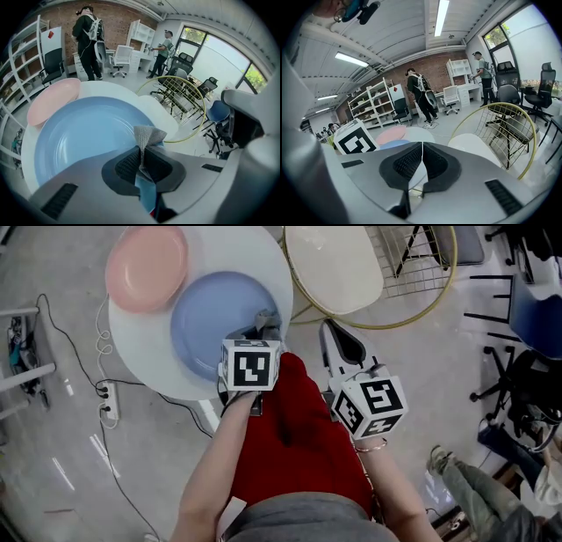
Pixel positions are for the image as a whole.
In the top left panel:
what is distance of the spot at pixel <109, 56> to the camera Around 1372 mm.
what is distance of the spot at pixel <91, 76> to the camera Around 1276 mm.
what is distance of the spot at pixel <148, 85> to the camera Around 1885 mm.
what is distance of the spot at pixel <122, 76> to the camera Around 1885 mm.
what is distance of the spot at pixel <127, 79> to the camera Around 1805 mm.
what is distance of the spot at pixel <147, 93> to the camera Around 1590 mm.
